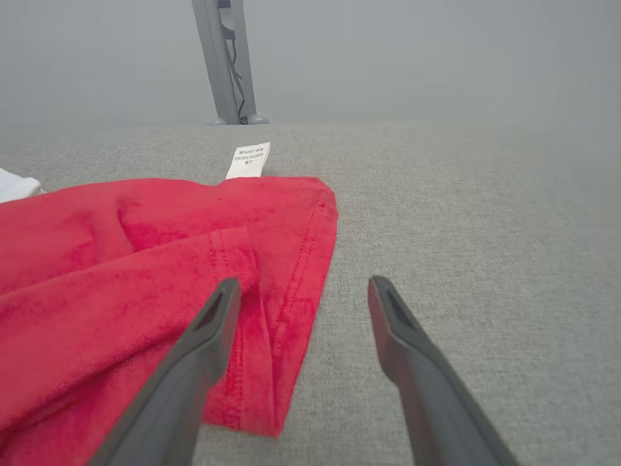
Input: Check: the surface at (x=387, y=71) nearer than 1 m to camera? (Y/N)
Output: Y
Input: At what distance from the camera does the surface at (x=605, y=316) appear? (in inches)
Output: 5.9
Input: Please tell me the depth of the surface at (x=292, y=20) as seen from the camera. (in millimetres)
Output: 461
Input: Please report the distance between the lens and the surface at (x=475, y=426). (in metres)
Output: 0.059
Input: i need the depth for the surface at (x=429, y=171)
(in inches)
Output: 9.4
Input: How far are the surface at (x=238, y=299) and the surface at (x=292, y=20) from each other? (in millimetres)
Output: 493
